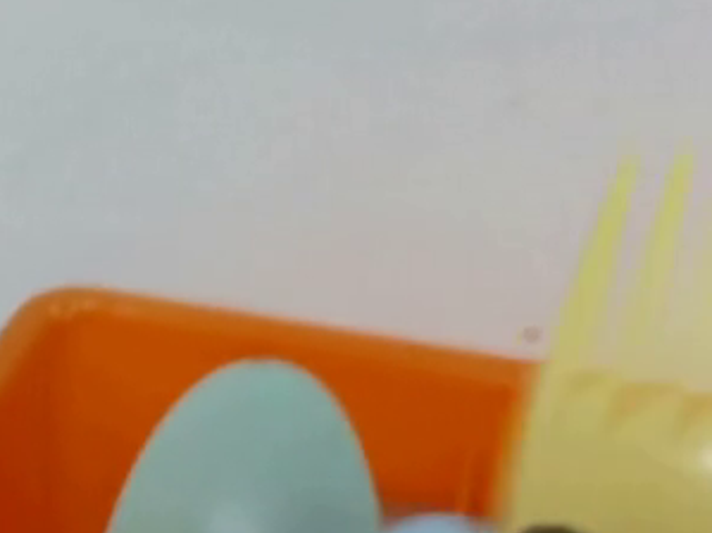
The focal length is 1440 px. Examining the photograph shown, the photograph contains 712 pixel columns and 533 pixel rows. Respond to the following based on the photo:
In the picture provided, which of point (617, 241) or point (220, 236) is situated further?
point (220, 236)

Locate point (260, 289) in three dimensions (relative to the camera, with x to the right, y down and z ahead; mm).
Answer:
(-18, 4, 273)

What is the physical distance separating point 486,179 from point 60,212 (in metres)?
0.08

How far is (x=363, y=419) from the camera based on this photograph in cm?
24.1

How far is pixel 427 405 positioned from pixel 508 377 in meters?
0.01

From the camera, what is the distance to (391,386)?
0.776ft

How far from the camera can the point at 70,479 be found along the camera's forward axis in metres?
0.24

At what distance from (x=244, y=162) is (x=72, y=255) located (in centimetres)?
4.4

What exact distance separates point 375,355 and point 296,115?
47mm

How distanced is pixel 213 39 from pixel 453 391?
74 mm

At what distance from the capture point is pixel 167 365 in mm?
233

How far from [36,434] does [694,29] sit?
0.12m

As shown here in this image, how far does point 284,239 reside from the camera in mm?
267

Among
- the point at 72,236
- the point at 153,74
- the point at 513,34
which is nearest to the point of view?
the point at 513,34

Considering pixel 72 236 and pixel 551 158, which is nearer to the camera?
pixel 551 158

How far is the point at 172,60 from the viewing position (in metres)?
0.26

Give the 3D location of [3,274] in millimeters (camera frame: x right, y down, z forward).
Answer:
(-71, 2, 287)

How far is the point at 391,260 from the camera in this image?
0.26m

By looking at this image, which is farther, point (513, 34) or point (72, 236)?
point (72, 236)

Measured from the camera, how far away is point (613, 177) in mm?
245

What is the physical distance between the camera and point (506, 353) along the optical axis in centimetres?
26.7

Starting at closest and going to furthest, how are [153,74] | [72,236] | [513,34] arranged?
[513,34] < [153,74] < [72,236]

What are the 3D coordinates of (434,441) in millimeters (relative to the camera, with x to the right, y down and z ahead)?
(13, 29, 239)
